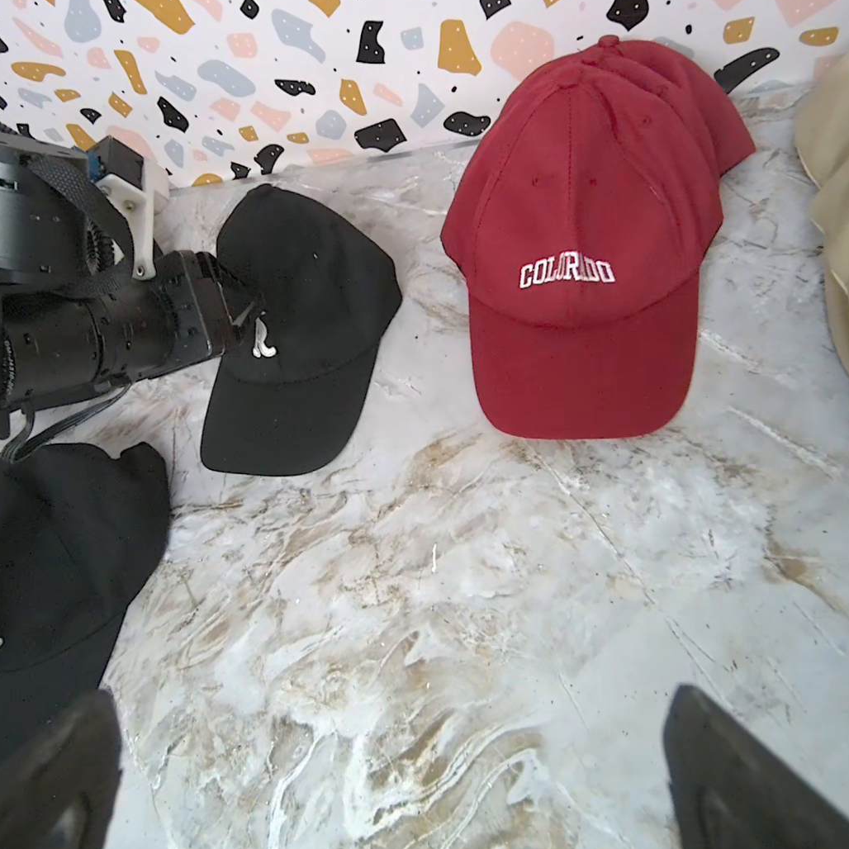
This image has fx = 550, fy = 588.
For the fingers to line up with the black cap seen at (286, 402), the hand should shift 9.8 centimeters to the left.
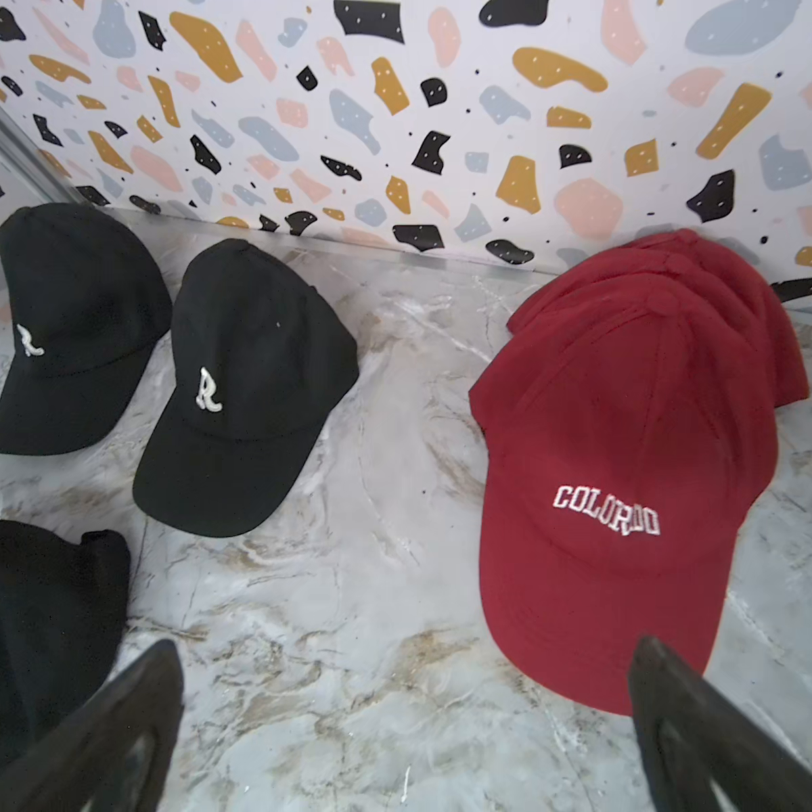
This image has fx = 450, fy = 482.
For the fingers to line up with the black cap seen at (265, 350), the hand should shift 12.0 centimeters to the left.
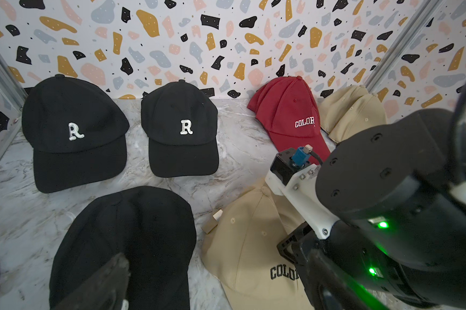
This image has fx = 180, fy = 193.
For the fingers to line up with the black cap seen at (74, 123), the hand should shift 27.5 centimeters to the left.
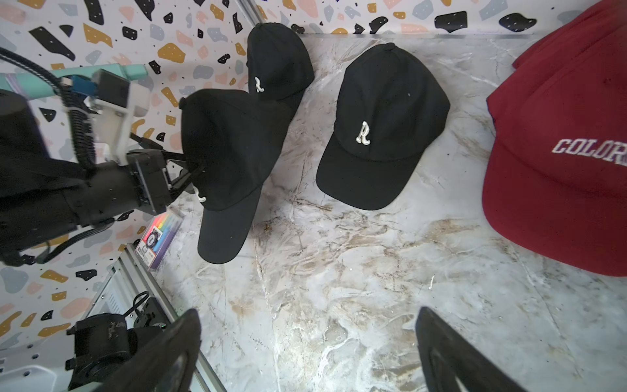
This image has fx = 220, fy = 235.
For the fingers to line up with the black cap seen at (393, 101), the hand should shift 13.4 centimeters to the right.
